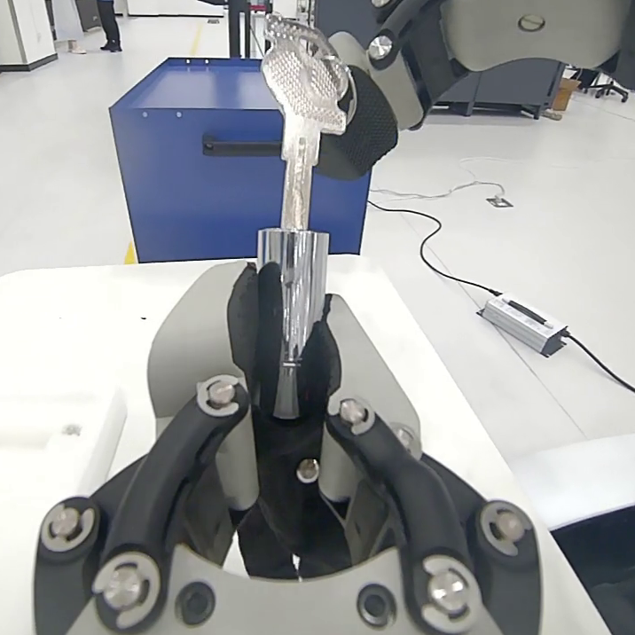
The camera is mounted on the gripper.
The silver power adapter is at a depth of 1449 mm.
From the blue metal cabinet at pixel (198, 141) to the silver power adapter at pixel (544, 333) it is 1343 mm.
